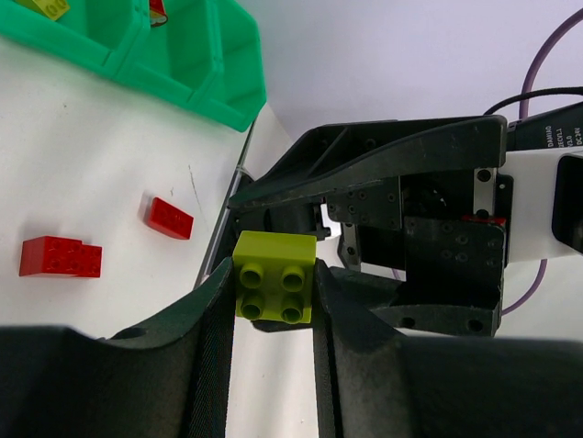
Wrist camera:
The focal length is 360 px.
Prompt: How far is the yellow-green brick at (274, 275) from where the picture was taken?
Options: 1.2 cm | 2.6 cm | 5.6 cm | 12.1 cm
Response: 12.1 cm

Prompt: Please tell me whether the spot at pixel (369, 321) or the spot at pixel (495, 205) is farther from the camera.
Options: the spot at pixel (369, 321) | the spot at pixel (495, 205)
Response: the spot at pixel (495, 205)

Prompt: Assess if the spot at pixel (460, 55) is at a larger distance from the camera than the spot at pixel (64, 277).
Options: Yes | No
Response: Yes

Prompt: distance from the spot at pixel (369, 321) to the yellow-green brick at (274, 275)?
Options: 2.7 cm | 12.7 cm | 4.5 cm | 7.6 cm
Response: 4.5 cm

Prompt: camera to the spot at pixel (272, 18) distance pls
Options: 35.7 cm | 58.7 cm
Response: 58.7 cm

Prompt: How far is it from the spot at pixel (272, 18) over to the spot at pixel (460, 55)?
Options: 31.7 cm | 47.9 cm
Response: 31.7 cm

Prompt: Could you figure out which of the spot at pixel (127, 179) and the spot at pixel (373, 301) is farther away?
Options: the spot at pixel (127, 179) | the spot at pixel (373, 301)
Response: the spot at pixel (127, 179)

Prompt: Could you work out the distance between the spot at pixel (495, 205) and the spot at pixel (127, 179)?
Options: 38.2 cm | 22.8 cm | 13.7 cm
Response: 38.2 cm

